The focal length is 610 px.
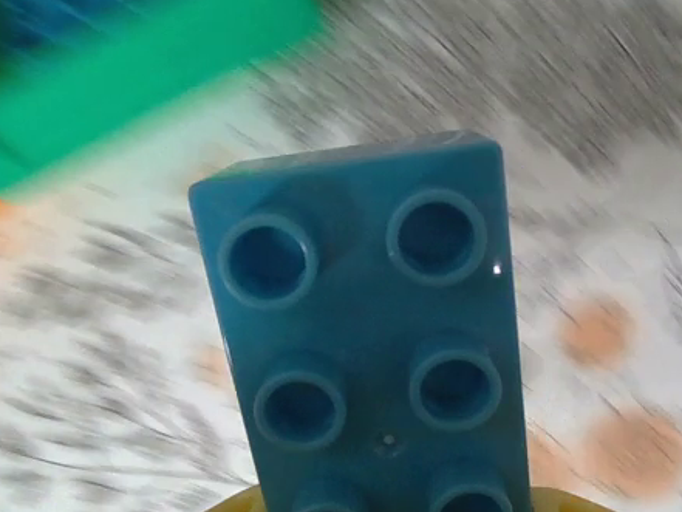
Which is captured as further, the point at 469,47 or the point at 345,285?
the point at 469,47

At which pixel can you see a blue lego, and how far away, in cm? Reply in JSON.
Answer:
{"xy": [375, 387], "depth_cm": 6.5}

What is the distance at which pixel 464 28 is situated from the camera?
0.630ft

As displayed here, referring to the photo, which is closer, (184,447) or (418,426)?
(418,426)

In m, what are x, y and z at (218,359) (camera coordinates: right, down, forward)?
(-0.042, 0.037, 0.215)

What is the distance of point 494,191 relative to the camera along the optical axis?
59 mm

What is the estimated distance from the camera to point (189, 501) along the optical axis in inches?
8.56

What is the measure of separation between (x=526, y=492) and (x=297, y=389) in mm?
29

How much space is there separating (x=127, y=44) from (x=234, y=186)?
0.139 m

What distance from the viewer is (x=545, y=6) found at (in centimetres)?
18.4

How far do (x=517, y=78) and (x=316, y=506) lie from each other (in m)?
0.158

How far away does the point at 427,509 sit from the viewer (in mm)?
67

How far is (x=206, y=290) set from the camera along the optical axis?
0.217m

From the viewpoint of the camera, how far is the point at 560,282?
0.180m

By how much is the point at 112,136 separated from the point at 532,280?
0.138 meters

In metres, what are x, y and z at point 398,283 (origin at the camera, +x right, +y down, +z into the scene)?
(0.006, 0.003, 0.062)

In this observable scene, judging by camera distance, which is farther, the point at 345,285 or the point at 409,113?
the point at 409,113

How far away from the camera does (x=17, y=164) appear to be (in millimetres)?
198
